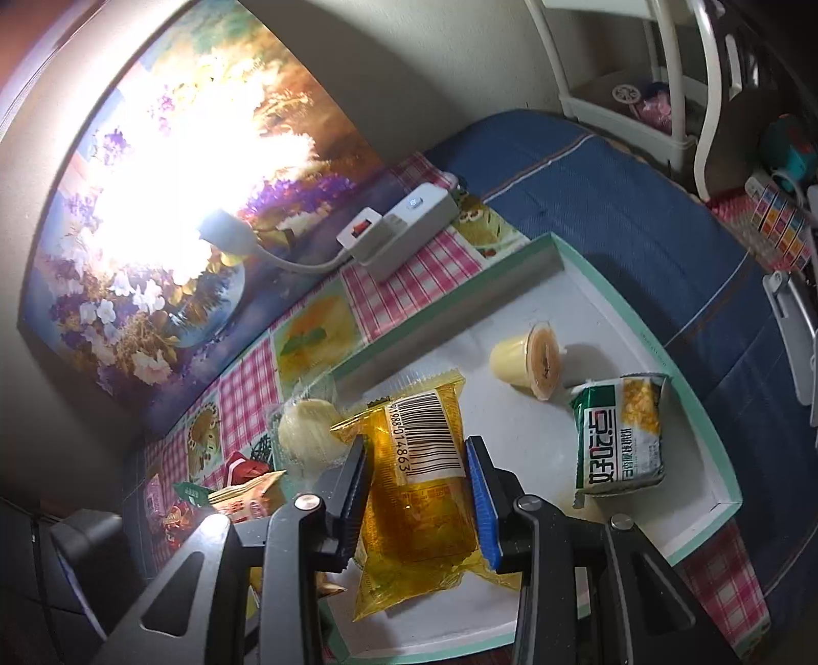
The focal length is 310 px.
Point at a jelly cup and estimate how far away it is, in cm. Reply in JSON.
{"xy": [526, 360], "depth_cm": 17.3}
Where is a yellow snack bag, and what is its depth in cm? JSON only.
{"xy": [419, 491], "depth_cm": 10.1}
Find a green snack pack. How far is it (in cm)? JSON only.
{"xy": [620, 435], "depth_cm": 14.2}
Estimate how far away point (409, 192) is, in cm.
31.8
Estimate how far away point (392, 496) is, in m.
0.104
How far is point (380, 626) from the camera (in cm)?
17.8
